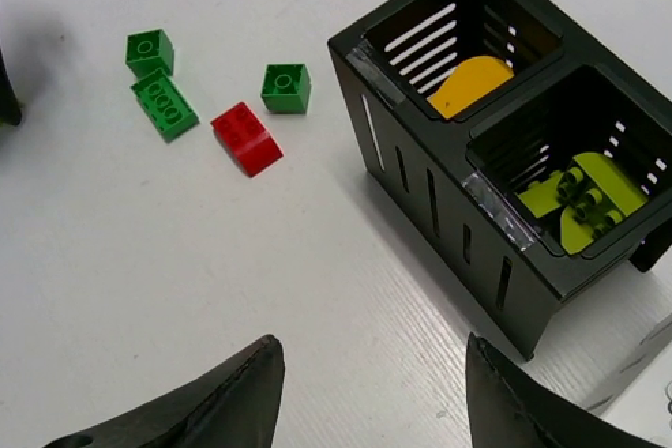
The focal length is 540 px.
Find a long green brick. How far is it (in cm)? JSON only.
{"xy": [160, 98], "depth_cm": 44.6}
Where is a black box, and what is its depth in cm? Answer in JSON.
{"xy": [454, 173], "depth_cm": 25.2}
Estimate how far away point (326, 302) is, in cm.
37.6
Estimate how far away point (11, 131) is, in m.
0.47
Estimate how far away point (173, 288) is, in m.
0.40
